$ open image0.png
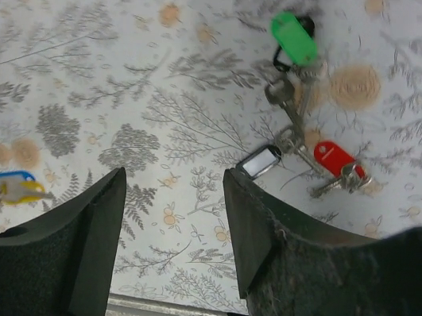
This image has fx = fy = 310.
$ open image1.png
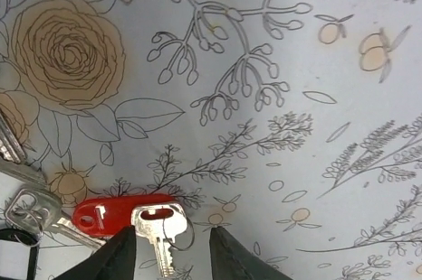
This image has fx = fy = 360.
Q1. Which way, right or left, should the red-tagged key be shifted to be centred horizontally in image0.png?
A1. left

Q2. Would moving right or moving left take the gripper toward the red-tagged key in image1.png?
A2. left

